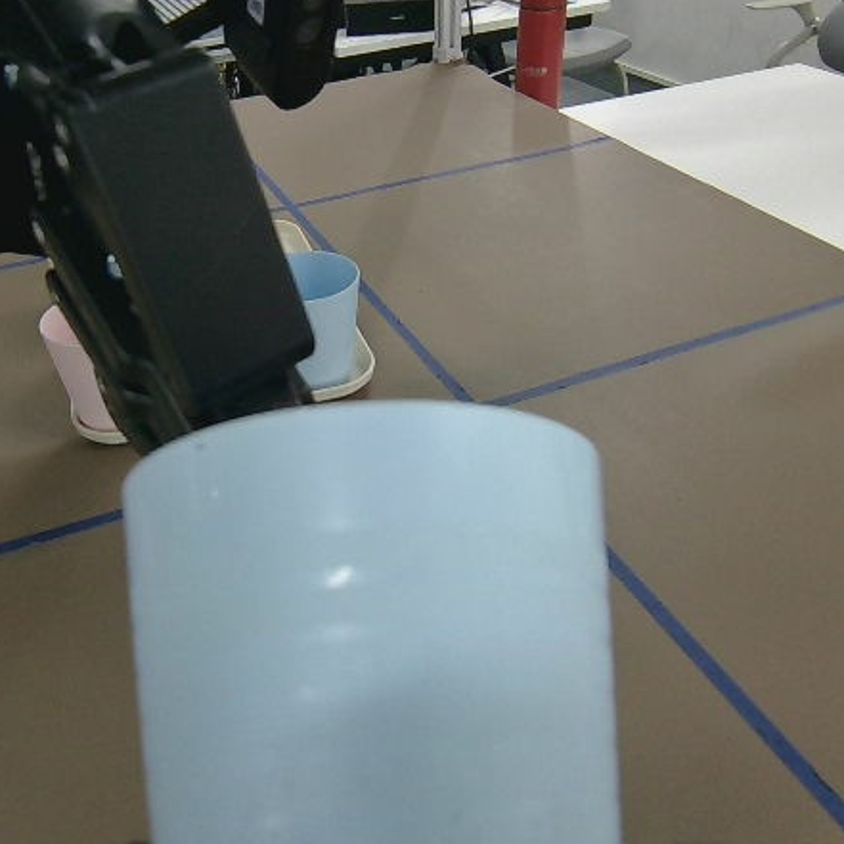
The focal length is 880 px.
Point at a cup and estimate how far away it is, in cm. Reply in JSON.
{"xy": [368, 580], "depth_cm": 13.0}
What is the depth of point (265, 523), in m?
0.134
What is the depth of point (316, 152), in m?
1.068
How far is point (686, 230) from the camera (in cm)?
83.1
